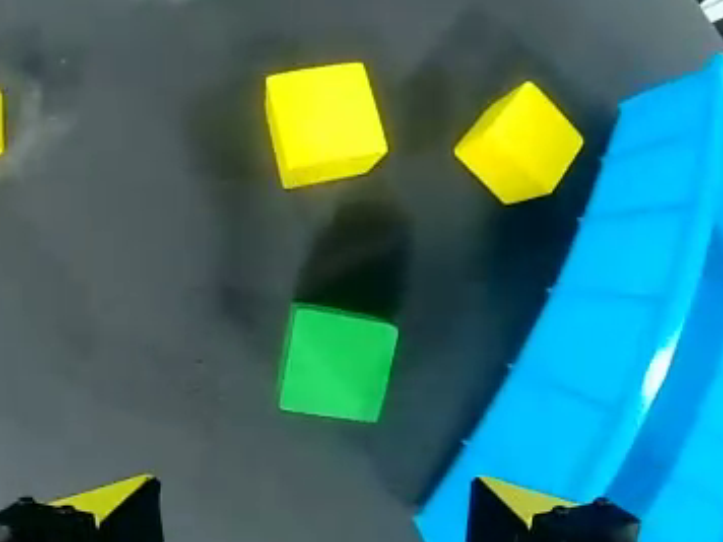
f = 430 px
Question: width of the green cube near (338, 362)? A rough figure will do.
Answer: 3 cm

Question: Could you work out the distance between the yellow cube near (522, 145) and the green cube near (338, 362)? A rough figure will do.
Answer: 9 cm

